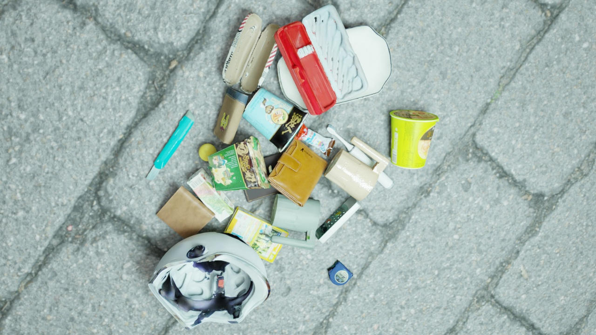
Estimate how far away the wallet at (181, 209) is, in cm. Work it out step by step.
Opposite edges: (168, 199), (202, 229)
Real size ≈ 10.2 cm
Size in the image = √((202 − 168)² + (229 − 199)²) = 45 px
Focal length ≈ 430 px
Distance from the camera = focal length × real size ÷ size in the image = 430 × 10.2 ÷ 45 = 97.5 cm
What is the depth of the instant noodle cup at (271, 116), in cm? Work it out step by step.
Opposite edges: (246, 104), (296, 135)
Real size ≈ 13.0 cm
Size in the image = √((296 − 246)² + (135 − 104)²) = 59 px
Distance from the camera = focal length × real size ÷ size in the image = 430 × 13.0 ÷ 59 = 94.7 cm
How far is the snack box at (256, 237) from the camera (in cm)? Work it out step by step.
Opposite edges: (229, 221), (281, 248)
Real size ≈ 14.1 cm
Size in the image = √((281 − 229)² + (248 − 221)²) = 59 px
Distance from the camera = focal length × real size ÷ size in the image = 430 × 14.1 ÷ 59 = 102.8 cm
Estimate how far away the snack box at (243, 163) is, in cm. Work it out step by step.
Opposite edges: (211, 174), (265, 162)
Real size ≈ 12.2 cm
Size in the image = √((265 − 211)² + (174 − 162)²) = 55 px
Distance from the camera = focal length × real size ÷ size in the image = 430 × 12.2 ÷ 55 = 95.4 cm
